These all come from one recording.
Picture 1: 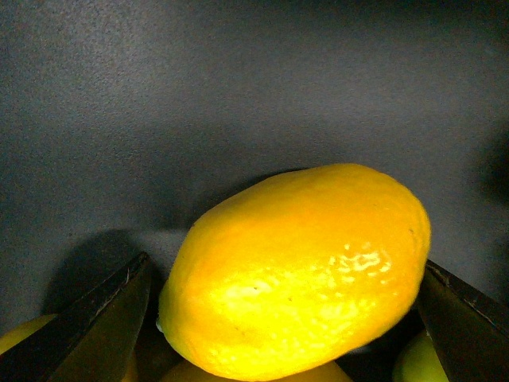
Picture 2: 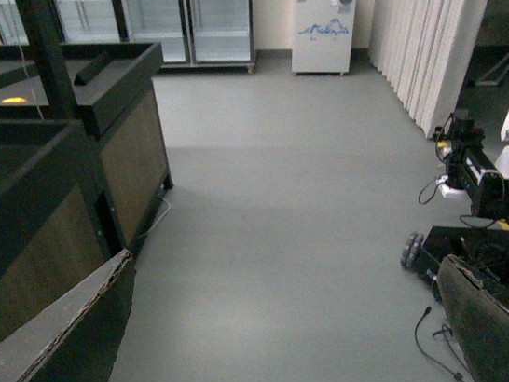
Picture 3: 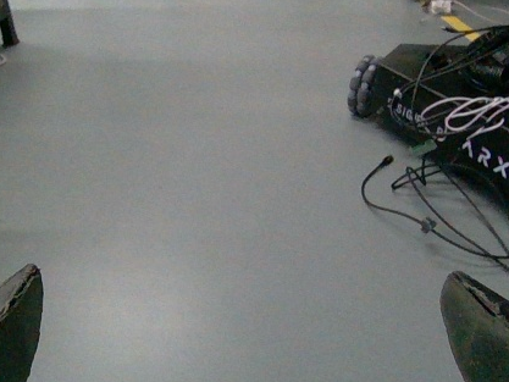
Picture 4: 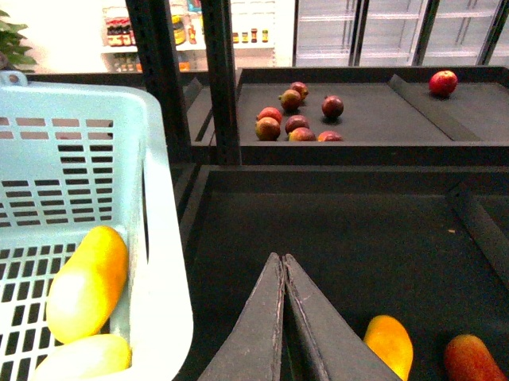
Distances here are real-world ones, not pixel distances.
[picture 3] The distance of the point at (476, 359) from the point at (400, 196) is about 93.9 cm.
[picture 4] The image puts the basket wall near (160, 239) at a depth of 20.4 cm.
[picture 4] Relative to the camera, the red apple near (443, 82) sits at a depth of 118.2 cm.
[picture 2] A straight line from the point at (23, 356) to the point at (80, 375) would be 1.6 cm long.
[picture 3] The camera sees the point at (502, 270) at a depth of 83.4 cm.
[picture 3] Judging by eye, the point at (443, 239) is 89.7 cm from the camera.
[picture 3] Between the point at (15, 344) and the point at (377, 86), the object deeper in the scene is the point at (377, 86).
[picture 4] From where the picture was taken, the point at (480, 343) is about 44.8 cm away.
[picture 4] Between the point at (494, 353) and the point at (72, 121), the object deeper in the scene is the point at (494, 353).
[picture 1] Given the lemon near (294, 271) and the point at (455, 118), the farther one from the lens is the point at (455, 118).
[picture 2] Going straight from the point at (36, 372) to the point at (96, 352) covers 1.9 cm.
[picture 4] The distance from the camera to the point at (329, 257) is 63.5 cm.
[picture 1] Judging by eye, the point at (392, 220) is 7.8 cm from the camera.
